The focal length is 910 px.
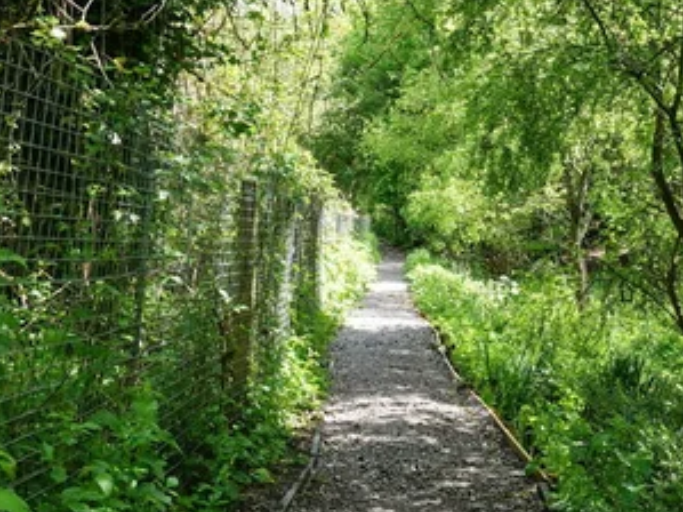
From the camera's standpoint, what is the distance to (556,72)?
9022 mm

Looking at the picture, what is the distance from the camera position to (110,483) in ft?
11.8

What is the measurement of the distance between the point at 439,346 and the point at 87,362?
11729 millimetres

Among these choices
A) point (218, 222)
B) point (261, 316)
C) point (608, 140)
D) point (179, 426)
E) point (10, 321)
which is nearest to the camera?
point (10, 321)

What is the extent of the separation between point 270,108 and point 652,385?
21.4 feet

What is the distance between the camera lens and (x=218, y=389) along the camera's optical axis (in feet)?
23.5

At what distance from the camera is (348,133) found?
39205 millimetres

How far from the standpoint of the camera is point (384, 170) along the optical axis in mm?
42730

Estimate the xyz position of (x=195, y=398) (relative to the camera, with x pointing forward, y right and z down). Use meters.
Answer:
(6.57, -1.04, 1.03)

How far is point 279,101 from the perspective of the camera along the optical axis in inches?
510

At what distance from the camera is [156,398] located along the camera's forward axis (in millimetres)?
5236

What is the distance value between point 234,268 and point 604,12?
4691mm

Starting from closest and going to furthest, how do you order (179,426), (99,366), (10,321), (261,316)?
(10,321) < (99,366) < (179,426) < (261,316)

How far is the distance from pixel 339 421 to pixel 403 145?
21.4 meters

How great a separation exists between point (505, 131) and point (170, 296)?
16.7ft

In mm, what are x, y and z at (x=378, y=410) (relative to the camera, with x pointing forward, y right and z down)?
(10413, 426, 1781)

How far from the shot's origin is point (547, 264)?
57.6 feet

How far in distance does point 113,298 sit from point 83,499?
4.84 feet

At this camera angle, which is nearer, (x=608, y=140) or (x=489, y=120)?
(x=489, y=120)

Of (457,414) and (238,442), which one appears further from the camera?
(457,414)

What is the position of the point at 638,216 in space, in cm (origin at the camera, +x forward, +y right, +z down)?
(1212, 402, -54)

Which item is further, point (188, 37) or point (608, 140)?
point (608, 140)

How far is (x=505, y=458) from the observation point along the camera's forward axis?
828 centimetres
